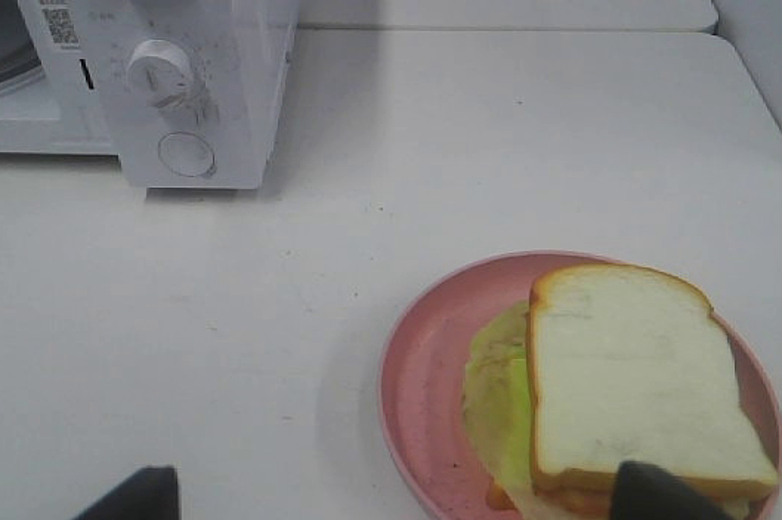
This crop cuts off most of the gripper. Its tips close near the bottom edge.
Depth aside, aligning with the round button seen at (185, 154) needs a move of 0.130 meters to the left and 0.003 meters up.
Looking down the gripper's axis, the fingertips are behind the round button seen at (185, 154) by 0.403 meters.
To line the gripper up with the sandwich, it needs to move 0.114 meters to the right.
Measured sideways from the fingers, the position of the pink plate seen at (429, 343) is 0.028 meters to the right.
Projected onto the approach axis, the distance from the fingertips to the sandwich comes to 0.239 meters.
The pink plate lies at roughly 0.442 meters from the camera.
